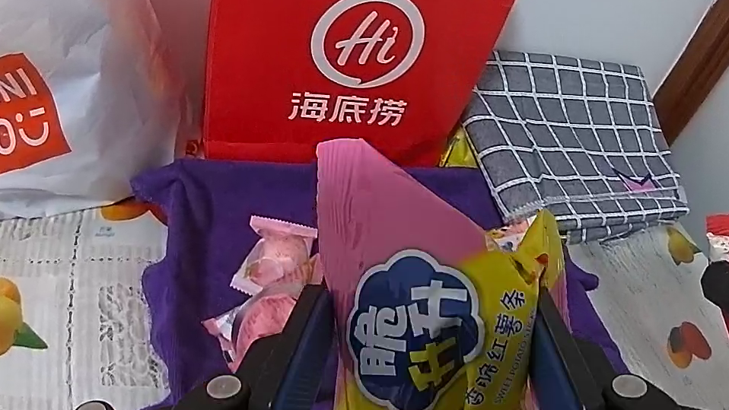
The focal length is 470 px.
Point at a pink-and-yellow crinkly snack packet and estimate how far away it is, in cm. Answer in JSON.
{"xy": [434, 309], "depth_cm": 9.5}
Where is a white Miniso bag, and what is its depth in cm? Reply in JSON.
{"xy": [71, 121], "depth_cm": 23.6}
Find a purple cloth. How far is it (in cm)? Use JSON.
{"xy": [206, 200], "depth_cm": 34.1}
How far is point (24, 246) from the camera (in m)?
0.257
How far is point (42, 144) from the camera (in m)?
0.233
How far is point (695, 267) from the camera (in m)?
0.531
